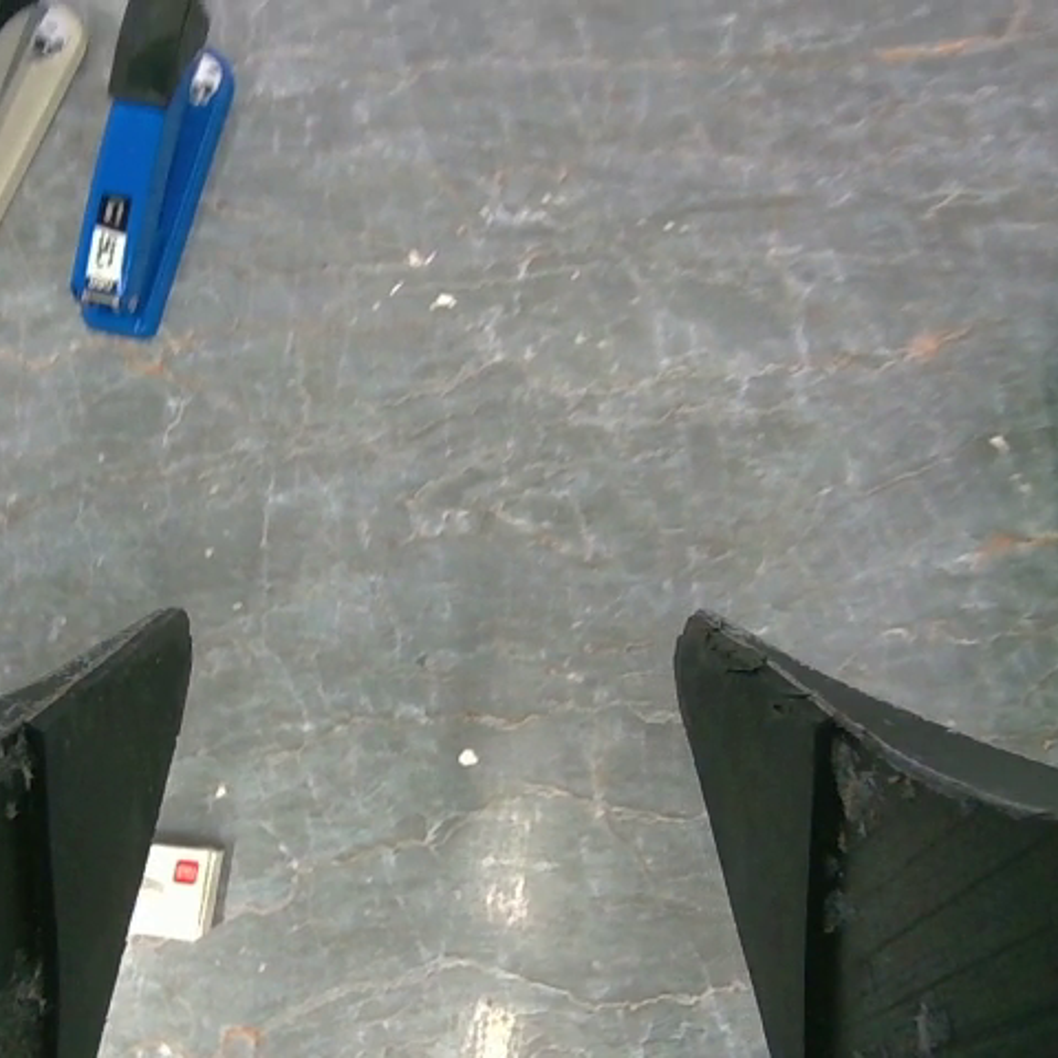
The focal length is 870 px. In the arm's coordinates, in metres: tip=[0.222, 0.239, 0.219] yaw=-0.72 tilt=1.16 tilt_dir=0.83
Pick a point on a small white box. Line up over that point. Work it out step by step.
Small white box: at (173, 909)
Spot straight below the gripper: (408, 715)
Error right in the image ≈ -0.086 m
Error up in the image ≈ -0.070 m
Image right, in the arm's axes = (cos(yaw), sin(yaw)) = (cos(-0.72), sin(-0.72)) = (0.752, -0.659)
Image up, in the arm's axes = (-sin(yaw), cos(yaw)) = (0.659, 0.752)
Move = error right × image right + error up × image up = -0.086 × (0.752, -0.659) + (-0.070) × (0.659, 0.752) = (-0.111, 0.004) m
Goal = tip + move = (0.222, 0.239) + (-0.111, 0.004) = (0.111, 0.243) m
Length of the move = √((-0.111)² + 0.004²) = 0.111 m
Lined up already (within 0.02 m)? 0.111 ≥ 0.02, so no
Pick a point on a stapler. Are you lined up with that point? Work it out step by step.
Stapler: at (1, 60)
Spot straight below the gripper: (408, 715)
Error right in the image ≈ -0.176 m
Error up in the image ≈ 0.272 m
Image right, in the arm's axes = (cos(yaw), sin(yaw)) = (cos(-0.72), sin(-0.72)) = (0.752, -0.659)
Image up, in the arm's axes = (-sin(yaw), cos(yaw)) = (0.659, 0.752)
Move = error right × image right + error up × image up = -0.176 × (0.752, -0.659) + 0.272 × (0.659, 0.752) = (0.047, 0.321) m
Goal = tip + move = (0.222, 0.239) + (0.047, 0.321) = (0.269, 0.560) m
Length of the move = √(0.047² + 0.321²) = 0.324 m
Lined up (within 0.02 m)? 0.324 ≥ 0.02, so no
